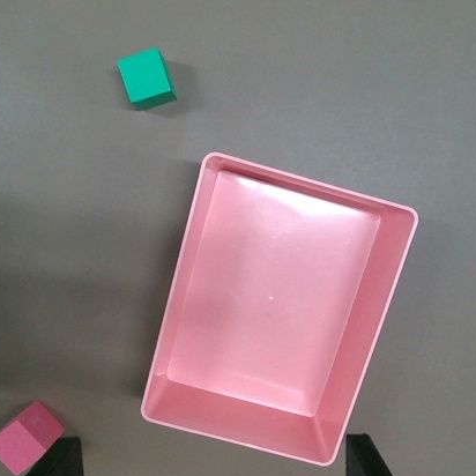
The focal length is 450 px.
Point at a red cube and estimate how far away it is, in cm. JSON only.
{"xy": [23, 437], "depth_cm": 58.5}
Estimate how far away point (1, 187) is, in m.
0.578
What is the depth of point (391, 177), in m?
0.566
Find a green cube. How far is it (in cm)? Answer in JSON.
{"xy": [147, 79], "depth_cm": 50.1}
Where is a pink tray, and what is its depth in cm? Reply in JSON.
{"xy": [277, 303], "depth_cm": 60.0}
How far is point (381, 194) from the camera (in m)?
0.571
